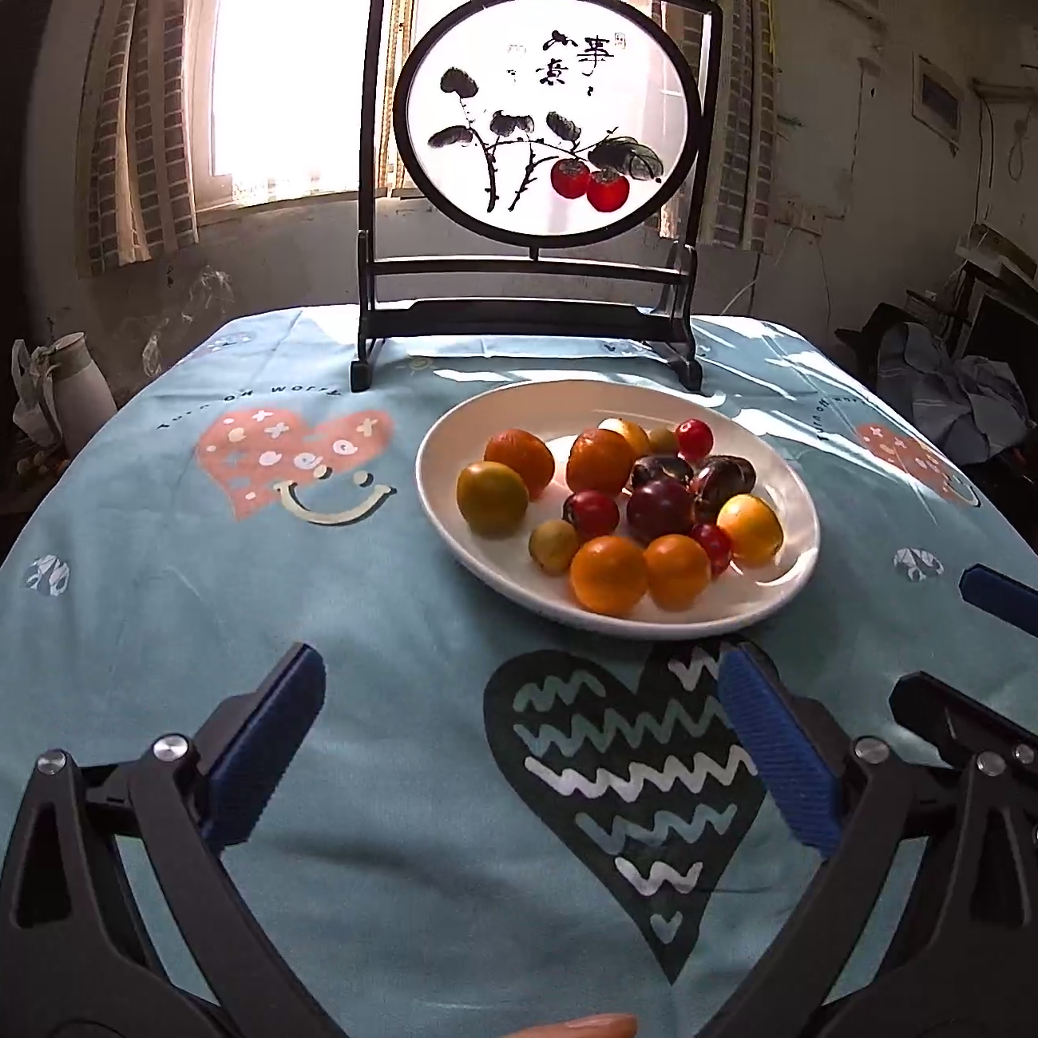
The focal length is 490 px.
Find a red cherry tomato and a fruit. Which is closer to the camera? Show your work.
Red cherry tomato: at (695, 437), depth: about 34.4 cm
Fruit: at (606, 574), depth: about 21.9 cm
Depths: 21.9 < 34.4
Answer: fruit
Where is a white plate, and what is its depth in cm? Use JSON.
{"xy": [552, 412], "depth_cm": 38.2}
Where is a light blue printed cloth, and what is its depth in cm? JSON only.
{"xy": [521, 819], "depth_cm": 16.3}
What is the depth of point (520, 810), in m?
0.166
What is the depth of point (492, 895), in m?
0.137
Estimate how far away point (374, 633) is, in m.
0.225
